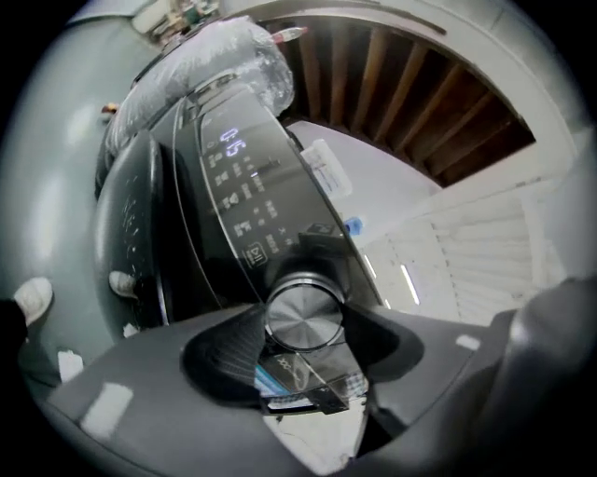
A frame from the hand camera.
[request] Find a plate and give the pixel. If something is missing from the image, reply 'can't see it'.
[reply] can't see it
[request] Point (x=422, y=254) and point (x=221, y=132): which is further from the camera?
[reply] point (x=422, y=254)
[request] Measure point (x=425, y=177) to point (x=213, y=191), straight line. A rough figure will do.
[reply] 220 centimeters
[request] depth of the small display @ (x=232, y=144)
A rough figure will do. If something is missing from the image, reply 'can't see it'.
[reply] 13 centimeters
[request] Give a pixel on a round silver dial, and its distance along the optical axis in centimetres. If something is missing from the image, reply 'can't see it'.
[reply] (x=304, y=318), 9 centimeters
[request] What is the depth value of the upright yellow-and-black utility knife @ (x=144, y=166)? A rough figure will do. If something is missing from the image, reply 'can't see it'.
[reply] can't see it
